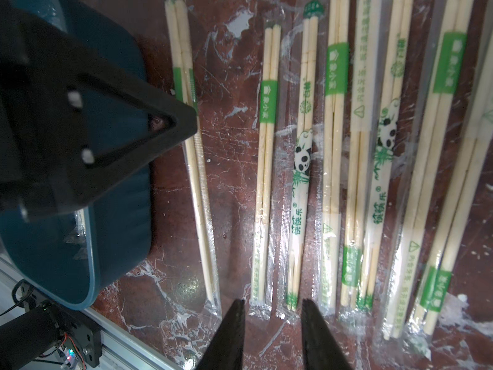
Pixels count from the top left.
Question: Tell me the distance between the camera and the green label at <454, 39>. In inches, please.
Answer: About 4.2 in.

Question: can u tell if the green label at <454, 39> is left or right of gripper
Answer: Right.

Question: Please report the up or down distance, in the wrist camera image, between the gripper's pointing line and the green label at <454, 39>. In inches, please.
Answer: 4.0 in up.

